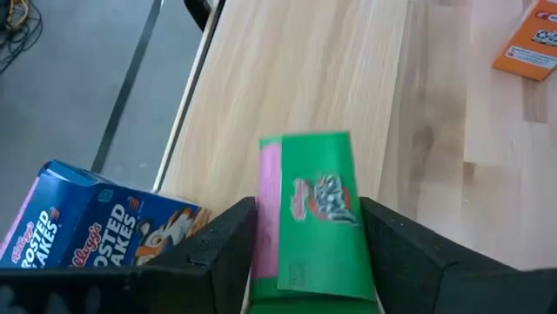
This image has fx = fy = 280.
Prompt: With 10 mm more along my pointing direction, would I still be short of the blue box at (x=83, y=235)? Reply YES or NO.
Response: YES

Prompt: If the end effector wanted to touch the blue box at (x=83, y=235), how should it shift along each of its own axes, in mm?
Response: 109 mm left, 28 mm down, 21 mm forward

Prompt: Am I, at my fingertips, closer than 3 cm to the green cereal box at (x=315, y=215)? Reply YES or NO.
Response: YES

